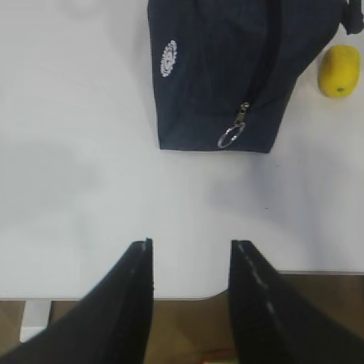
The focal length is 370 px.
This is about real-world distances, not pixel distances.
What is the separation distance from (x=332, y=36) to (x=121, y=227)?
26.7cm

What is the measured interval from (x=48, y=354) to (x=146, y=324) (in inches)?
1.81

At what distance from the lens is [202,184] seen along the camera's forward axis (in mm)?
420

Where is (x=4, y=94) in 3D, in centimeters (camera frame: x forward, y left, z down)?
(44.4, 21.0, -10.3)

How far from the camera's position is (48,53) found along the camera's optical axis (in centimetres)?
47.2

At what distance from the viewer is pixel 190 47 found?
13.22 inches

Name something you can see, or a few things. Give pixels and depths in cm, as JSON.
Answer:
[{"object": "bag", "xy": [223, 68], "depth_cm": 31.3}, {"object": "lemon", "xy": [340, 70], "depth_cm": 44.8}]

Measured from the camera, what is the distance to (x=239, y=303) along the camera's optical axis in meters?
0.104

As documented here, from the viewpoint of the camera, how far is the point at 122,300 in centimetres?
8.2

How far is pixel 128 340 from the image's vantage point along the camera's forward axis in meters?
0.078

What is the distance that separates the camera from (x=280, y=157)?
0.439 metres

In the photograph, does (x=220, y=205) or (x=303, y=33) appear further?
(x=220, y=205)

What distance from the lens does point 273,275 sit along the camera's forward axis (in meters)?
0.094

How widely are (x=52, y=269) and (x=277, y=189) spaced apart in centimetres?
25.4

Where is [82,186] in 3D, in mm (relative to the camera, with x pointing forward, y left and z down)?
(409, 109, 4)

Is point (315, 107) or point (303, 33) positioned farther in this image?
point (315, 107)

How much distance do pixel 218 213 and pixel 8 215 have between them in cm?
22.0

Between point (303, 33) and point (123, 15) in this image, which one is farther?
point (123, 15)
